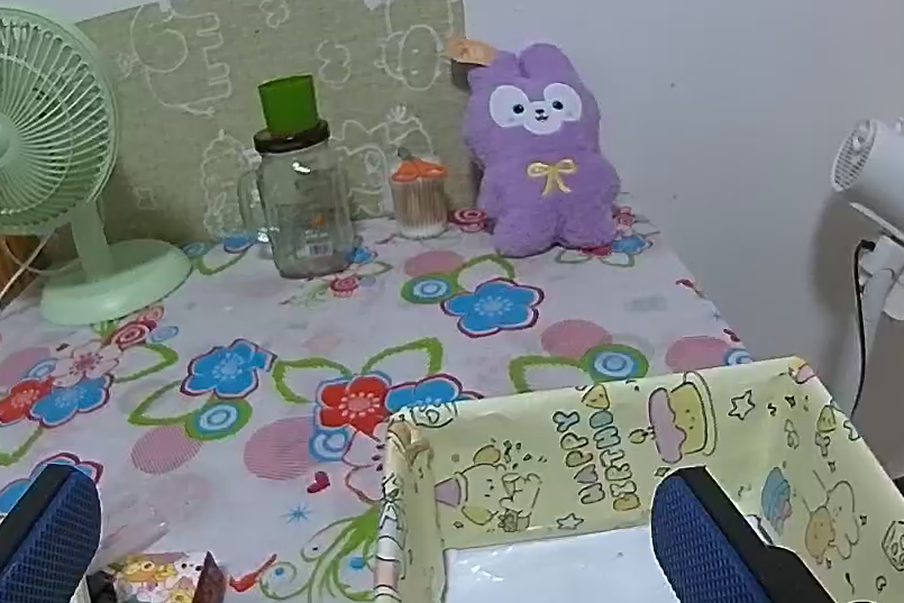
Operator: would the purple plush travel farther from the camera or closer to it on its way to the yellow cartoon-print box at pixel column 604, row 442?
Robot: closer
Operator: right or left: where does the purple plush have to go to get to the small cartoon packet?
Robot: left
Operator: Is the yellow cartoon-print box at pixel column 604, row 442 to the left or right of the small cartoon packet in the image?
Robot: right
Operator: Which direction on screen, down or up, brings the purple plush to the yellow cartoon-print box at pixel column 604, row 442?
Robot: down
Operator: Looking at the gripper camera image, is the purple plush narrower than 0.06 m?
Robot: No.
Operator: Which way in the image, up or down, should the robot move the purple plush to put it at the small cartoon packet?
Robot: down
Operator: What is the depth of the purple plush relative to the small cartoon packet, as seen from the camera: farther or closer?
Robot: farther
